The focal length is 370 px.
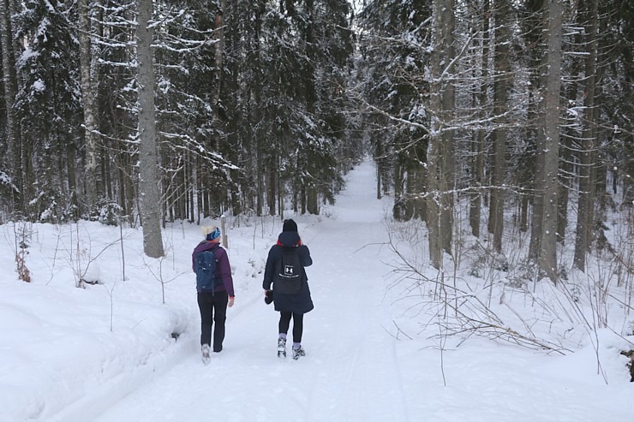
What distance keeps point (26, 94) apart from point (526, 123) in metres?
19.8

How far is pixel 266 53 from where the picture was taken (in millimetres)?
17750

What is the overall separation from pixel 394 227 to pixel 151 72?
1110cm

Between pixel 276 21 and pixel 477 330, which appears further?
pixel 276 21

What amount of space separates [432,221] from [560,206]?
7003 mm

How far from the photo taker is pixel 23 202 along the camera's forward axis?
609 inches

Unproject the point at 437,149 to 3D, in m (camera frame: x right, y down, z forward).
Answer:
(2.87, -1.47, 8.73)

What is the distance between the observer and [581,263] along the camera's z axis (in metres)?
11.7

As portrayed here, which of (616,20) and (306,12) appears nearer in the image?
(616,20)

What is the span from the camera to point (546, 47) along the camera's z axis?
10742 mm

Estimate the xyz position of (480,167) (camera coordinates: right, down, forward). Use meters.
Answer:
(7.42, -1.99, 16.67)

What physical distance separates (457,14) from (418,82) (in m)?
2.10

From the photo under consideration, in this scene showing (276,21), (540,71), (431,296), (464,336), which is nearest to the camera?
(464,336)

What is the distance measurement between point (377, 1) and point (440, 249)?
1247cm

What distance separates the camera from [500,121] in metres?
10.4

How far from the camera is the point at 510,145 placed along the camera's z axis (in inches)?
831

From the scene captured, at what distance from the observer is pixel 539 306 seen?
7160 mm

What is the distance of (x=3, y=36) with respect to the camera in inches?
539

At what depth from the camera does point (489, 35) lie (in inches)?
432

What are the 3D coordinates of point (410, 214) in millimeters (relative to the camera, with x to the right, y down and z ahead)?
(6119, 224, 23922)

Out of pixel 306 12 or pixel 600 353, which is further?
pixel 306 12

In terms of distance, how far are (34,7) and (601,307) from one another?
2118 centimetres

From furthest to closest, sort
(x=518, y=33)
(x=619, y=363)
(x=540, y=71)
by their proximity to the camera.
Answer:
(x=540, y=71)
(x=518, y=33)
(x=619, y=363)
